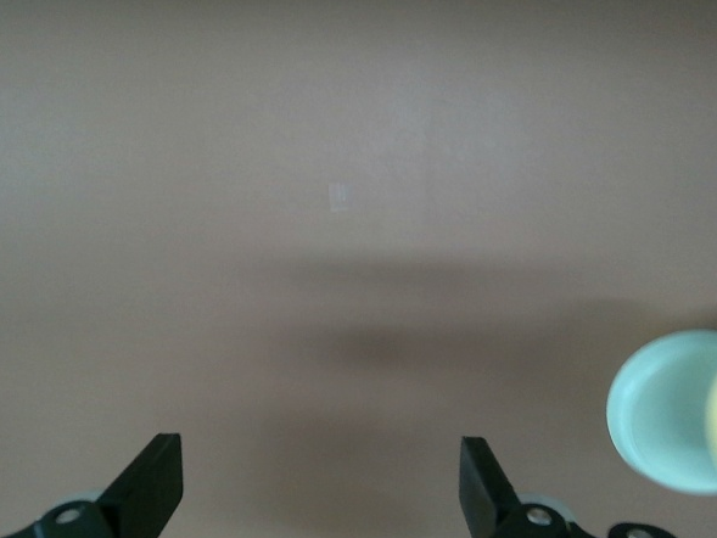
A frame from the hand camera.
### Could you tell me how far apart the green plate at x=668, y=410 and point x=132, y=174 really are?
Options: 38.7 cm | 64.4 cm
64.4 cm

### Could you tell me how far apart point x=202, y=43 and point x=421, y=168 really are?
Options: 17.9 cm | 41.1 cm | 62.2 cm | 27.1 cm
27.1 cm

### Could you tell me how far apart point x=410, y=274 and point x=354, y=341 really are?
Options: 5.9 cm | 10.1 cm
10.1 cm

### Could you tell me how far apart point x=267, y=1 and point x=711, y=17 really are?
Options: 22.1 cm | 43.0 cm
43.0 cm

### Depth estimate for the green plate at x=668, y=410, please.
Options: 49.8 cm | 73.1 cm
49.8 cm

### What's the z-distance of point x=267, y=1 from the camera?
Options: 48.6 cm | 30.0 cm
48.6 cm

